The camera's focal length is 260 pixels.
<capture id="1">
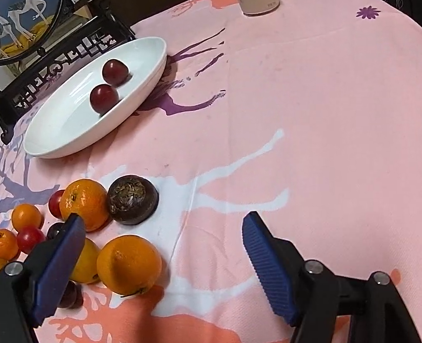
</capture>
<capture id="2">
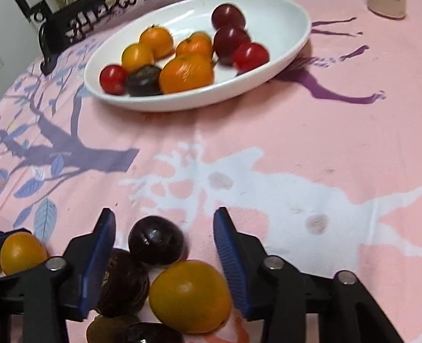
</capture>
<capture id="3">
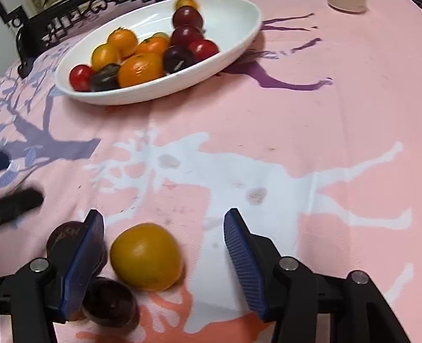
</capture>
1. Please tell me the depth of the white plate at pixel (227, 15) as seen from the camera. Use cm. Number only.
29.0
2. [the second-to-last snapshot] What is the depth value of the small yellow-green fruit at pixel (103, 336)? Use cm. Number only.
10.1
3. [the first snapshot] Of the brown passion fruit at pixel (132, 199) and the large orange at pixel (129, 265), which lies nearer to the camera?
large orange
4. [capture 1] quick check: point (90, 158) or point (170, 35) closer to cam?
point (90, 158)
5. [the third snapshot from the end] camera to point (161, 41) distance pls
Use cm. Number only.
32.1
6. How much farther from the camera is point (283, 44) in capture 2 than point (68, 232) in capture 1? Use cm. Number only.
13.8
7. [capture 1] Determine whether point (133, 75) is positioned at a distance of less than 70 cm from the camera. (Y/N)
Y
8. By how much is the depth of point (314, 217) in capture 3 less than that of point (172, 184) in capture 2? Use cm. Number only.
3.6
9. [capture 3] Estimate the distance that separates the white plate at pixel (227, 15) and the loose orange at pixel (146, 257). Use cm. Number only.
30.5
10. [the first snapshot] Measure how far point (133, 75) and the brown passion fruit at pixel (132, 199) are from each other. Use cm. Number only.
23.6
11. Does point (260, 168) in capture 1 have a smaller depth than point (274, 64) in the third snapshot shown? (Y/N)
Y
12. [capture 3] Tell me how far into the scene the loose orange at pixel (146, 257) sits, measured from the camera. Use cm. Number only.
11.2
